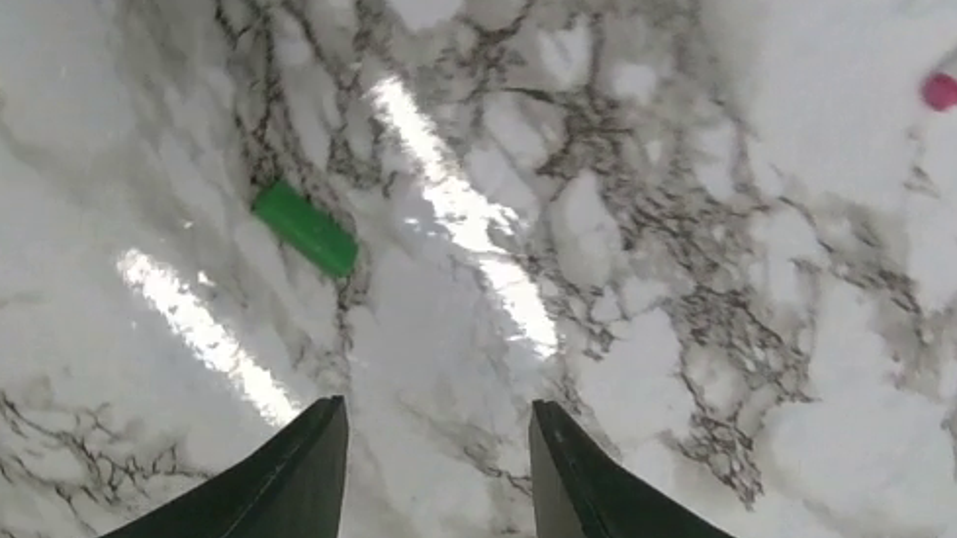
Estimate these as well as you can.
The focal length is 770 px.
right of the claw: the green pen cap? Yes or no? No.
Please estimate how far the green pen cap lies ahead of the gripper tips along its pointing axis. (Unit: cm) 7.3
